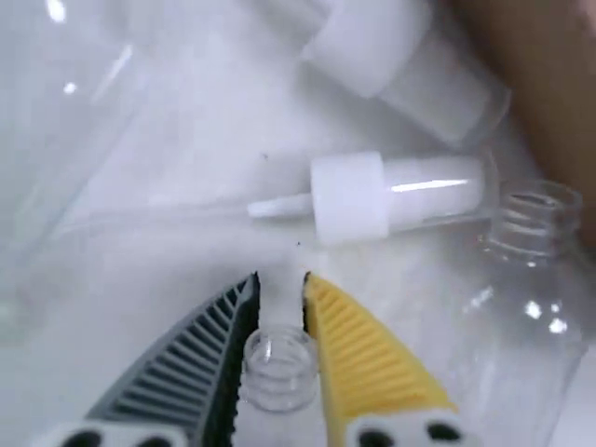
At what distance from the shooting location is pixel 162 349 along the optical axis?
9.5 centimetres

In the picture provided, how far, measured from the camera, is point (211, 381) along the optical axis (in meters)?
0.090

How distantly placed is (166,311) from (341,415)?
79 millimetres

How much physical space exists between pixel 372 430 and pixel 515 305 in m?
0.101

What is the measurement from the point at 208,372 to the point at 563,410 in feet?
0.531

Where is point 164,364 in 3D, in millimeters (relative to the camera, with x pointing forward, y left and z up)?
(92, 27, -31)

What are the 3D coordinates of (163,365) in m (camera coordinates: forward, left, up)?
(0.092, 0.027, -0.031)

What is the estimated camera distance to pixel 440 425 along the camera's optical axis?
76 millimetres

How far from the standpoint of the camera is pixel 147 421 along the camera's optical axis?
0.263 feet

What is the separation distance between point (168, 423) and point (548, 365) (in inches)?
6.00

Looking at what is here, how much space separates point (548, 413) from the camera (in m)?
0.179

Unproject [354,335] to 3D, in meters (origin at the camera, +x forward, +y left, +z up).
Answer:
(0.106, -0.016, -0.029)

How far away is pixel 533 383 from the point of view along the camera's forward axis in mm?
170

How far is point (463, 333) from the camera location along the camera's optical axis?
157 millimetres

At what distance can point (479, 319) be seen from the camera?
0.155 metres

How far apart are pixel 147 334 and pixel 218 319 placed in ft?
0.176

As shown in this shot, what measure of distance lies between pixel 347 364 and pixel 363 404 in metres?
0.012

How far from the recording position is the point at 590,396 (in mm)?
170
